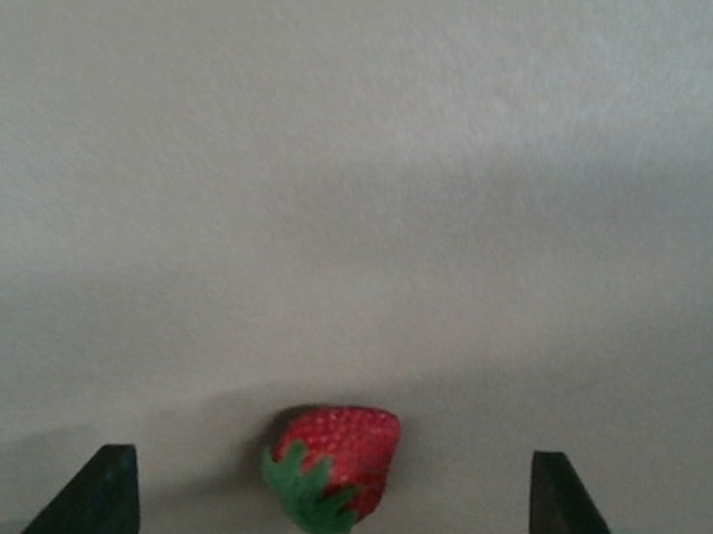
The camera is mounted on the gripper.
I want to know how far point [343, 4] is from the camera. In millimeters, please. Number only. 185
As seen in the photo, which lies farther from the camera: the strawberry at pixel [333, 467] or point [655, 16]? point [655, 16]
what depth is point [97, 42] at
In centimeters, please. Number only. 17.6
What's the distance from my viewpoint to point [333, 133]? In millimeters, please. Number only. 188
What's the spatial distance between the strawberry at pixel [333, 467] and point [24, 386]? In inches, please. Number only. 3.4
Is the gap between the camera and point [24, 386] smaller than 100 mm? No
